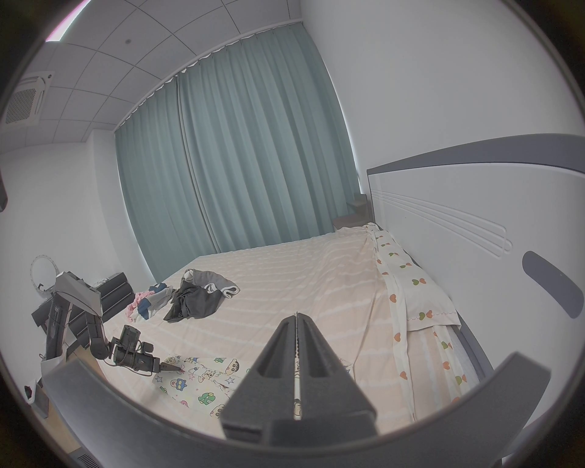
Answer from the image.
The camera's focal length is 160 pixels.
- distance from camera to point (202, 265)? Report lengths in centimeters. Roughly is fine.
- Depth: 144 centimeters.
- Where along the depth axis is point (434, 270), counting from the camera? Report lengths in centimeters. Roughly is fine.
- Maybe 41 centimeters.
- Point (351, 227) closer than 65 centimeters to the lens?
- no
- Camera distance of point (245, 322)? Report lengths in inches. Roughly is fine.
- Close to 22 inches.
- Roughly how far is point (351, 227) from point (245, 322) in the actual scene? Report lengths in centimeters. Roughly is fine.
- I'd say 113 centimeters.
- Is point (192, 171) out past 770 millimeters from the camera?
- yes
